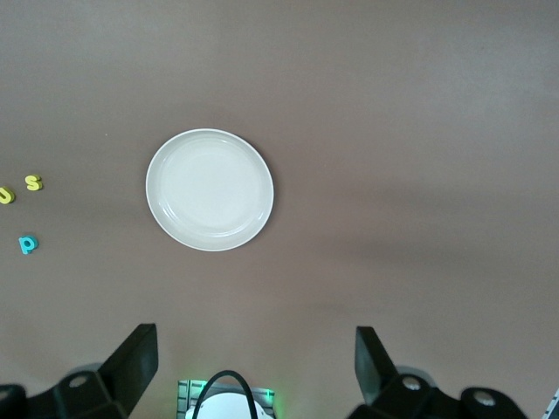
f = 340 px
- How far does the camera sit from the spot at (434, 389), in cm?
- 10.2 cm
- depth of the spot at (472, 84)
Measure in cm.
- 49.7 cm
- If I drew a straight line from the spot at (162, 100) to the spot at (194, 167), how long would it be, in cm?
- 10.9 cm
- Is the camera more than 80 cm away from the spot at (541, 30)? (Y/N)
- N
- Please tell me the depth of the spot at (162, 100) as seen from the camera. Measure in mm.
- 506 mm
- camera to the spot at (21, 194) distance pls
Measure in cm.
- 55.6 cm
